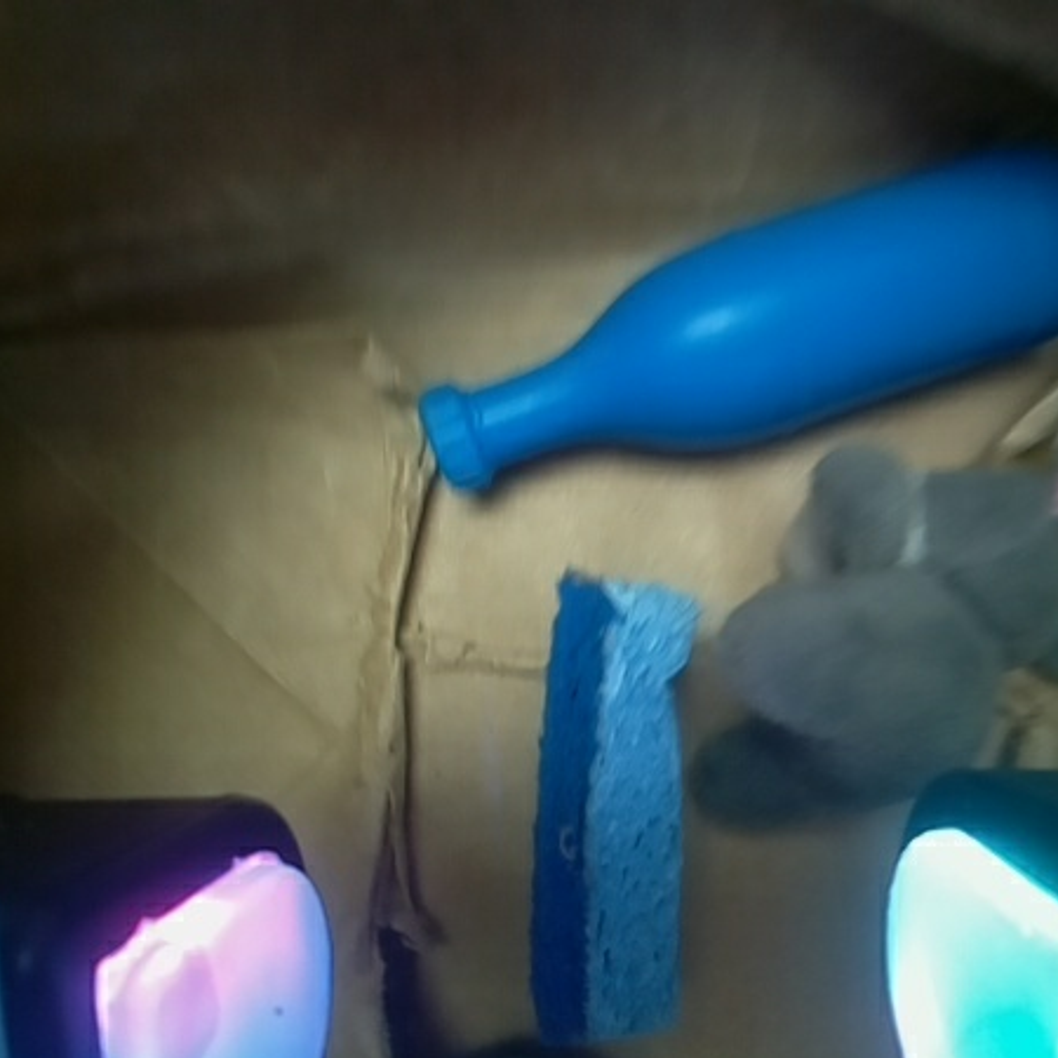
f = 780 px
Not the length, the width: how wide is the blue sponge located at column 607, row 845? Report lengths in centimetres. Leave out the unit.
2.0
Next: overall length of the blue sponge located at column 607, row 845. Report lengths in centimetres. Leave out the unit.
6.5
